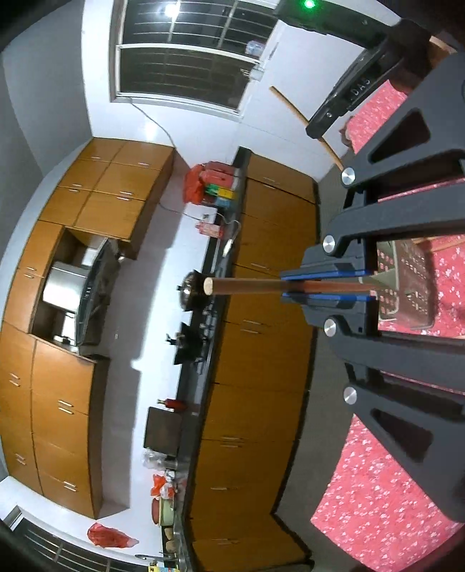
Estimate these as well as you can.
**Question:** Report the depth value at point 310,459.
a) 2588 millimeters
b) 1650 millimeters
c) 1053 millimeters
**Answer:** c

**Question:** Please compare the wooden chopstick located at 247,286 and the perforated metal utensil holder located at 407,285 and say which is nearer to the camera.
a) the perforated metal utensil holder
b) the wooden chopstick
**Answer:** b

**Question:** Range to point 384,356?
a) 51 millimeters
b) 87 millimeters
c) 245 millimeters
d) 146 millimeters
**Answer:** a

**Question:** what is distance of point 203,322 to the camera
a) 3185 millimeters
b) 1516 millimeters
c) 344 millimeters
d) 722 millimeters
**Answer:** b

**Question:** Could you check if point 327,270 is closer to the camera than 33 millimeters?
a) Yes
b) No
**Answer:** b

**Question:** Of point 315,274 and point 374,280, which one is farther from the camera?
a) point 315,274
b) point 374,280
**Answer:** b

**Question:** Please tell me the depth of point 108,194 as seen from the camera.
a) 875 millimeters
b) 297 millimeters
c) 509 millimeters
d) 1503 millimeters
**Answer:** d

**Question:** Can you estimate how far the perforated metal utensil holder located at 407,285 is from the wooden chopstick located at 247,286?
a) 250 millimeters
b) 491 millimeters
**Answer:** a

